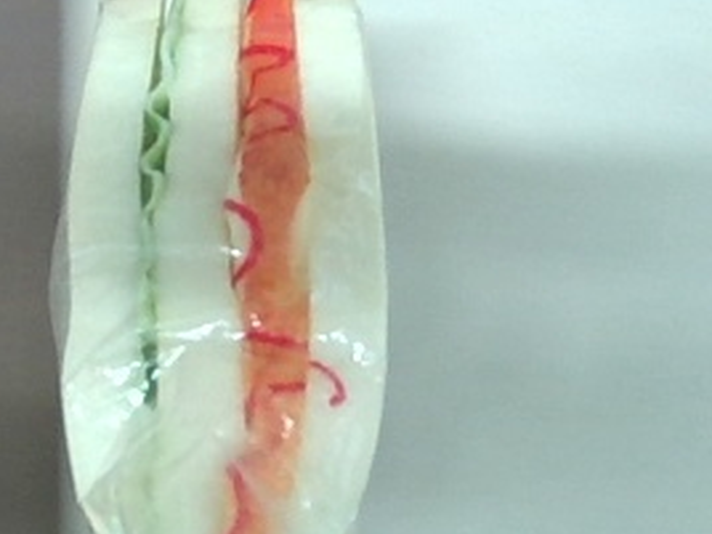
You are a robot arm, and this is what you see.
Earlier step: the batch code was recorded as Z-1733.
<question>What distance is the spot at pixel (27, 367) from the camera at (metres)?</question>
<answer>around 0.295 meters</answer>
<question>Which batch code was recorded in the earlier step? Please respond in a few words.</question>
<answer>Batch code Z-1733</answer>
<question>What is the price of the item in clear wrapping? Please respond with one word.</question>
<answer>Unknown</answer>
<question>For this image, is the spot at pixel (623, 455) less than 0.61 meters away from the camera? Answer yes or no.</question>
<answer>yes</answer>
<question>What distance separates the spot at pixel (625, 118) from the camera (metres)?</question>
<answer>around 0.285 meters</answer>
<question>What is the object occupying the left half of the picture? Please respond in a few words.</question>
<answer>A wrapped sandwich</answer>
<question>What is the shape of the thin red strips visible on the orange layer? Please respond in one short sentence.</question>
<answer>The thin red strips are narrow and curved.</answer>
<question>Which has the larger distance to the camera, the sandwich at (224, 301) or the spot at pixel (702, 495)?</question>
<answer>the spot at pixel (702, 495)</answer>
